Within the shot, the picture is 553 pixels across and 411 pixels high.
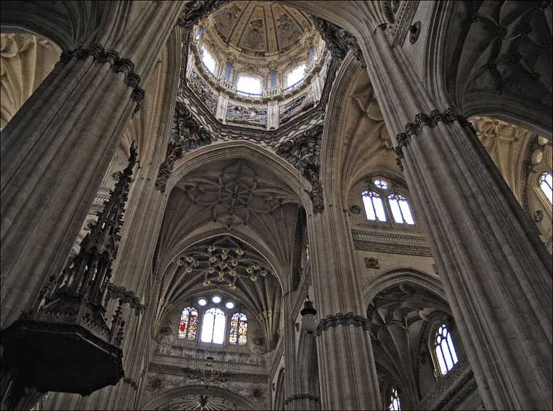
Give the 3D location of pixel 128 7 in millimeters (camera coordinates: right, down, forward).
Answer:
(-3116, -4180, 8969)

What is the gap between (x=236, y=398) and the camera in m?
23.0

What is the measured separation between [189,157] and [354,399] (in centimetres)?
1118

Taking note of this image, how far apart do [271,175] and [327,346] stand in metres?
9.89

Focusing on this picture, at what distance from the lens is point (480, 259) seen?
6371 mm

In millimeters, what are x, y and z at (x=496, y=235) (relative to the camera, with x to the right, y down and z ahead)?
(3325, 460, 6418)

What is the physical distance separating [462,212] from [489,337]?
2043mm

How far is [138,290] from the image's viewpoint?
11.9 m

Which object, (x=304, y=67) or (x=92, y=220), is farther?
(x=304, y=67)

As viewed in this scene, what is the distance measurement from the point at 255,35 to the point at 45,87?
19111 mm

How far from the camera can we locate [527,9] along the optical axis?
963 cm

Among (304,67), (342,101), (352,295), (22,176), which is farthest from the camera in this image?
(304,67)

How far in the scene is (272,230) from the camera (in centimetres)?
2214

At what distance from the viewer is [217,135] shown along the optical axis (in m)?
18.7

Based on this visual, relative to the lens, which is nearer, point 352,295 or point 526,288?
point 526,288

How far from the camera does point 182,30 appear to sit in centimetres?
1464

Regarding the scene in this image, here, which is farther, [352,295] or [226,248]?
[226,248]

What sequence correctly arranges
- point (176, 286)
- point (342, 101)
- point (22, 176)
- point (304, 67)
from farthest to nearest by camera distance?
point (176, 286) → point (304, 67) → point (342, 101) → point (22, 176)

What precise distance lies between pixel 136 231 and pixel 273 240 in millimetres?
10227

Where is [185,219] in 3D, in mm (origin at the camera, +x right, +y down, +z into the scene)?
(-4657, 742, 21734)

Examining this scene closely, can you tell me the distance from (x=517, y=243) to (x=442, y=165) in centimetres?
192

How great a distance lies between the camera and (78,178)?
6242mm

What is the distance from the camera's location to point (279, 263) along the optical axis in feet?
71.6
